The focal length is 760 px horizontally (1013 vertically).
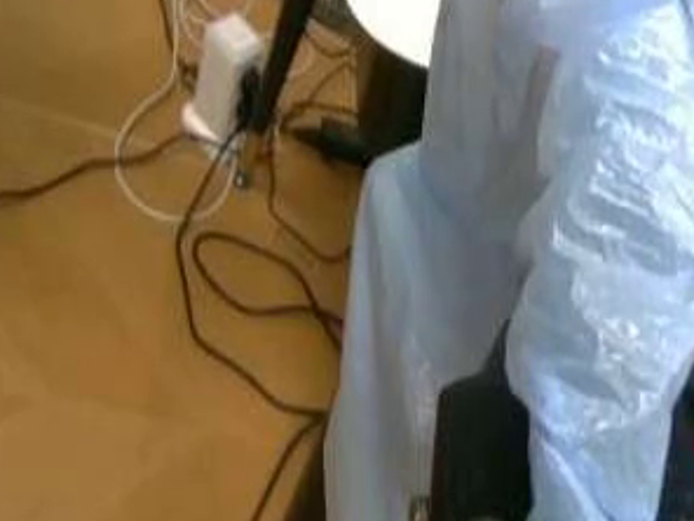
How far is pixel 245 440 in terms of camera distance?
1073 millimetres

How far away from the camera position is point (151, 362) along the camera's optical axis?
1.10 m

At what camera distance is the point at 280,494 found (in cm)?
104.3

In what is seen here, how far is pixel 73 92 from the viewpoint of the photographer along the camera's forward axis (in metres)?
1.32

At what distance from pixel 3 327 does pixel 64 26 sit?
18.67 inches

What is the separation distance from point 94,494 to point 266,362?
27.5cm

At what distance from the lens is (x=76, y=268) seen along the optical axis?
114.7 cm

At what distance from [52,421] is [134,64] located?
54.1 centimetres

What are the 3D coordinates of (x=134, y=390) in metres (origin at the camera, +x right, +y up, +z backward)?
(-0.276, -0.134, -1.070)

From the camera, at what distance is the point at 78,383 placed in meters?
1.05

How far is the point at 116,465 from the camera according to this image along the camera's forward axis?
3.305 ft

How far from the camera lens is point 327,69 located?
1530 millimetres

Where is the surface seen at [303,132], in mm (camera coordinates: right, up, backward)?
(-70, 169, -1434)

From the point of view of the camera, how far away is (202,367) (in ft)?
3.66

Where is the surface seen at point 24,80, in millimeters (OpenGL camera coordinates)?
(-485, 201, -1300)
